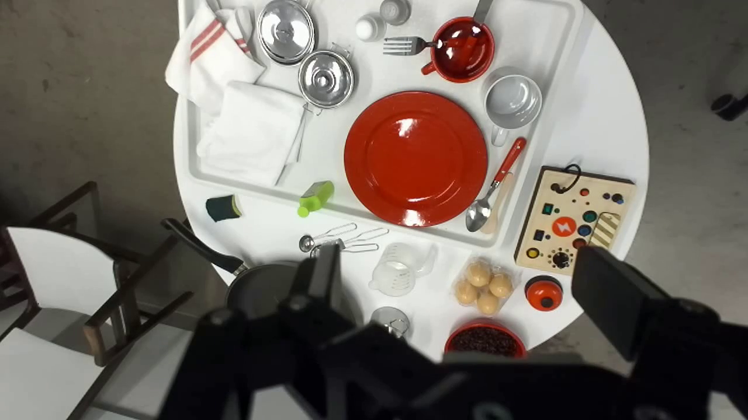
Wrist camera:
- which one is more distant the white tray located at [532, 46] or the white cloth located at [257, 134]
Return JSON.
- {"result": "white cloth"}
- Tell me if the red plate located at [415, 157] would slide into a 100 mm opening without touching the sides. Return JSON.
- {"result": false}
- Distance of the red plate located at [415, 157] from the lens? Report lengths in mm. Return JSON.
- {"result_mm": 776}
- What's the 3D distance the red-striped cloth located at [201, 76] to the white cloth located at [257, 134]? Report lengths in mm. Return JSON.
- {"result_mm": 134}
